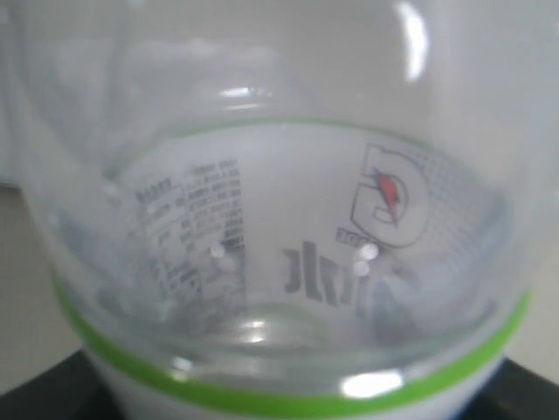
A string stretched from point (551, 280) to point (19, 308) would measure 0.327 meters.
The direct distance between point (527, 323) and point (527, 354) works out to 0.024 meters.
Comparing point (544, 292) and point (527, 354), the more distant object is point (544, 292).
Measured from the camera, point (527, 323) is 0.267 meters away.
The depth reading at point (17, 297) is 0.216 meters.
